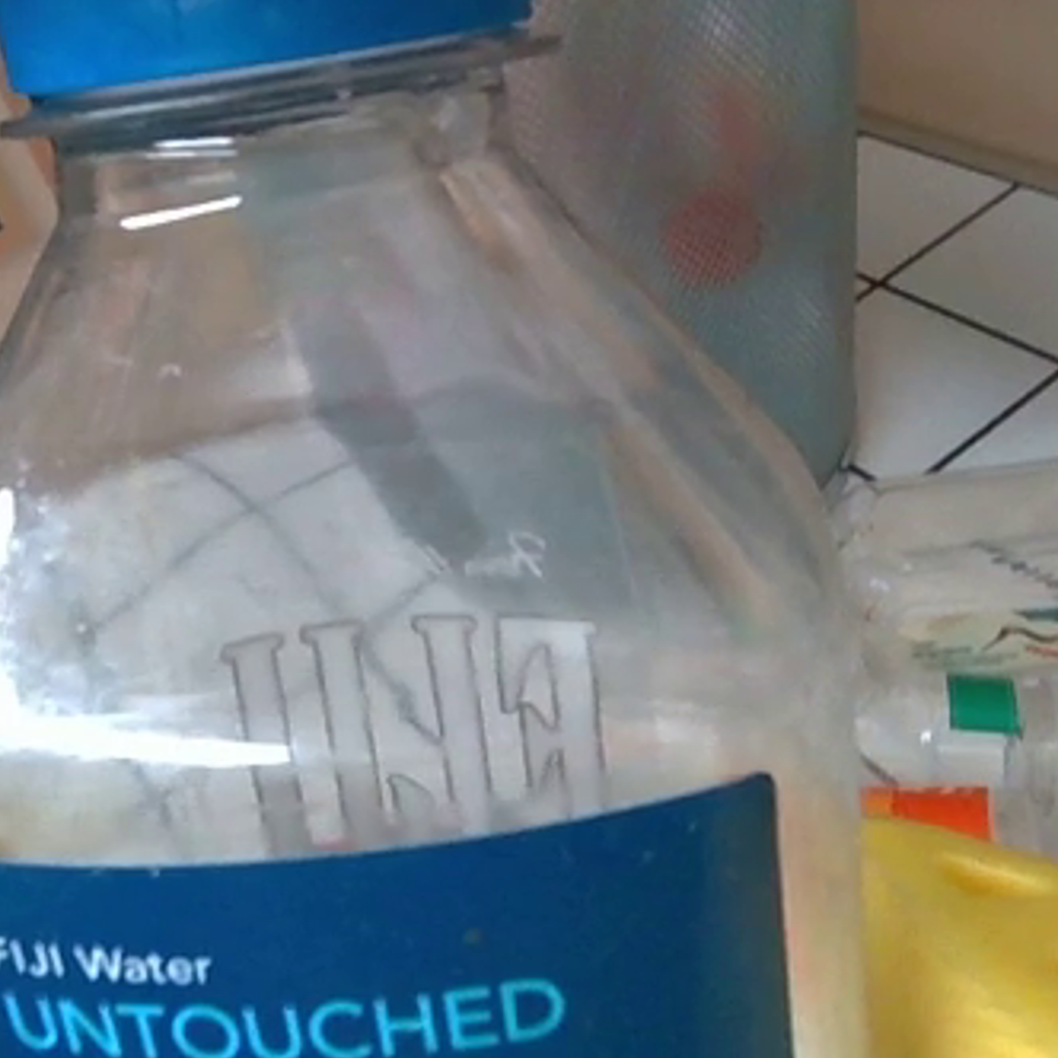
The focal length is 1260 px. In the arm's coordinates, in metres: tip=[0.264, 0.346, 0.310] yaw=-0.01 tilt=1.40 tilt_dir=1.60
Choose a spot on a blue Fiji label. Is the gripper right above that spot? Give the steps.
Blue Fiji label: at (384, 1008)
Where the gripper would land: (415, 895)
Error right in the image ~ 0.004 m
Error up in the image ~ -0.023 m
Image right, in the arm's axes = (cos(yaw), sin(yaw)) = (cos(-0.01), sin(-0.01)) = (1.000, -0.010)
Image up, in the arm's axes = (-sin(yaw), cos(yaw)) = (0.010, 1.000)
Move = error right * image right + error up * image up = 0.004 * (1.000, -0.010) + (-0.023) * (0.010, 1.000) = (0.004, -0.023) m
Target = tip + move = (0.264, 0.346) + (0.004, -0.023) = (0.268, 0.323) m
Distance to move = sqrt(0.004**2 + (-0.023)**2) = 0.023 m
Lined up (within 0.02 m)? 0.023 >= 0.02, so no
